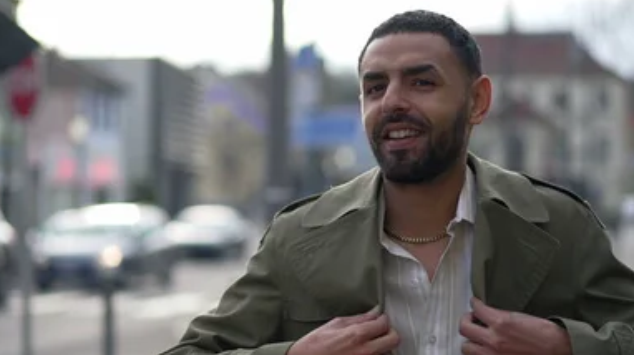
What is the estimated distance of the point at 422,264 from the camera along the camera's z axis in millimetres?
2903

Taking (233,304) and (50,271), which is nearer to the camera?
(233,304)

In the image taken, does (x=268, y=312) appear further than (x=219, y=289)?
No

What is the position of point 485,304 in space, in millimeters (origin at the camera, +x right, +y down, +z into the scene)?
(281, 211, 2771)

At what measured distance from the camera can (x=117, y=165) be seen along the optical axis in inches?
2889

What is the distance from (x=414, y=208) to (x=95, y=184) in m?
65.7

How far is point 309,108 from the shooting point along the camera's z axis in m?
15.0

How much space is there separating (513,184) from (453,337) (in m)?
0.31

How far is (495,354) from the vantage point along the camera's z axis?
106 inches

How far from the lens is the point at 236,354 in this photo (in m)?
2.84

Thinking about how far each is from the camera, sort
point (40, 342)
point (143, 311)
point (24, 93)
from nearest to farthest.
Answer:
point (24, 93) → point (40, 342) → point (143, 311)

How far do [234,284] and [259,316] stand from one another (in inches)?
3.3

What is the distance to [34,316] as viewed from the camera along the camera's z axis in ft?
78.9

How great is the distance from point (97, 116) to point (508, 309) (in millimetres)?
68453

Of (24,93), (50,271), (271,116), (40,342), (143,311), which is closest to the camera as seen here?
(271,116)

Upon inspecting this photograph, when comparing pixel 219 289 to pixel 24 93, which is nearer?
pixel 24 93

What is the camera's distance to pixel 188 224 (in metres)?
49.5

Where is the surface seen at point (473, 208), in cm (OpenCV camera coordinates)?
(28, 5, 296)

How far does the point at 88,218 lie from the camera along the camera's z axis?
33.9 metres

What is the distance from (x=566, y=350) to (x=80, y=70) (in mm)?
67894

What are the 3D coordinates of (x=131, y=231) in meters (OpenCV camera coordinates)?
(-3.62, 1.06, 32.70)

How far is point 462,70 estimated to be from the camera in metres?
2.90

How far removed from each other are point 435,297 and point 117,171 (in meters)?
70.3
